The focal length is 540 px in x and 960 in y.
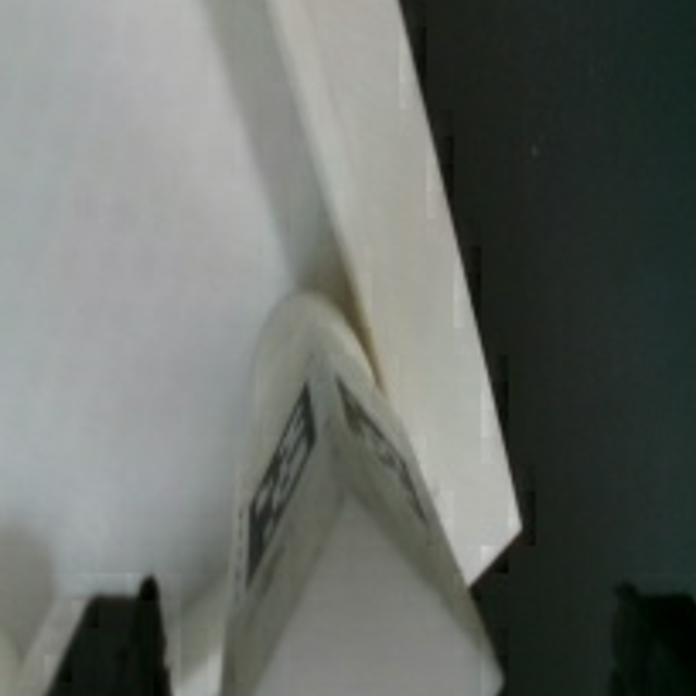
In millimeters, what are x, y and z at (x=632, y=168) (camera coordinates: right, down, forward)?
(96, -34, 182)

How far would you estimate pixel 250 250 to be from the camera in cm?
16.3

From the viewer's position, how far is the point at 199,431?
0.168 meters

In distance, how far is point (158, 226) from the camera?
0.515 ft

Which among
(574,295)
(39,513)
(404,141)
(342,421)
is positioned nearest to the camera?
(342,421)

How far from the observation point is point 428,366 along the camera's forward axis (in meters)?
0.146

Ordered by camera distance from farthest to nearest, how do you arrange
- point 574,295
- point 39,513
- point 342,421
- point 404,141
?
point 574,295 → point 39,513 → point 404,141 → point 342,421

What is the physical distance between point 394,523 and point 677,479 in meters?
0.173

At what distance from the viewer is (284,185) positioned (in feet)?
0.530

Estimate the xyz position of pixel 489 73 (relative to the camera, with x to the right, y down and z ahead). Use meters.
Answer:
(0.044, -0.048, 0.169)

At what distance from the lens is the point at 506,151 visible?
0.173 meters

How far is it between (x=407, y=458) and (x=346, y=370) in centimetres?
1.8

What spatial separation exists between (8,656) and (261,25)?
0.427ft

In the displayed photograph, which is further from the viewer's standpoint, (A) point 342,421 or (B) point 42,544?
(B) point 42,544

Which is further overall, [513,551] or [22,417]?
[513,551]

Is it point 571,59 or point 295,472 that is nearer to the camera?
point 295,472

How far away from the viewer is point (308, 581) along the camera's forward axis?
74 millimetres

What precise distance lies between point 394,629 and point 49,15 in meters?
0.131

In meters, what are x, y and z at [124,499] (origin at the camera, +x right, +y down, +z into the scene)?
(-0.069, 0.026, 0.166)

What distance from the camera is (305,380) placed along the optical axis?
0.373ft

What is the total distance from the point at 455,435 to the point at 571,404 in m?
0.063

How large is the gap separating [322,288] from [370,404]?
51 mm

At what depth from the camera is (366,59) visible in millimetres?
134
